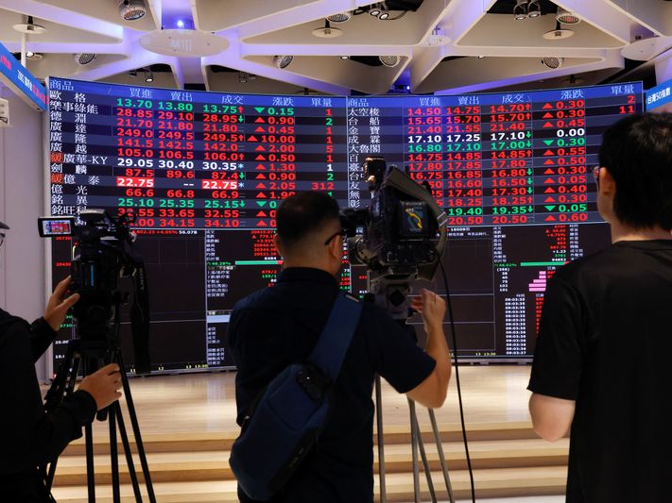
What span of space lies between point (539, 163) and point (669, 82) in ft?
4.28

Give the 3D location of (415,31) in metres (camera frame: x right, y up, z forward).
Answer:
(0.69, 1.92, 5.61)

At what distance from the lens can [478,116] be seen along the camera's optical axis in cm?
620

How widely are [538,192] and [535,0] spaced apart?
1.72 metres

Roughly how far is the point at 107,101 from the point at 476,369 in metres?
4.19

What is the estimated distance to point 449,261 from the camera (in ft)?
20.1

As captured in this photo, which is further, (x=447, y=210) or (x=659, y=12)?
(x=447, y=210)

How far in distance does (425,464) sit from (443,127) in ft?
14.7

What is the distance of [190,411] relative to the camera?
4.62m

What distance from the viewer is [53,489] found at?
371 cm

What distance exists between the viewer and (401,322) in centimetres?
206

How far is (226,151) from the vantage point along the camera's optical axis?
237 inches

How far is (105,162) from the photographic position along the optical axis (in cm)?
569

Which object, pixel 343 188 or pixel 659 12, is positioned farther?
pixel 343 188

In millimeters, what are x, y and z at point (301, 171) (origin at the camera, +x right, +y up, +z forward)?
(-331, 763, 6139)

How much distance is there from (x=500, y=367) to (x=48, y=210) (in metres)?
4.39

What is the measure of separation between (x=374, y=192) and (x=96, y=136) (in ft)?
13.9

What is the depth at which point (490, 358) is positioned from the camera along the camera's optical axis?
240 inches

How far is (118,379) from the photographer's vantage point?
1786 mm

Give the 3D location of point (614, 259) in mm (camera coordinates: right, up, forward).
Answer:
(513, -16, 1179)

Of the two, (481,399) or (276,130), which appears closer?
(481,399)
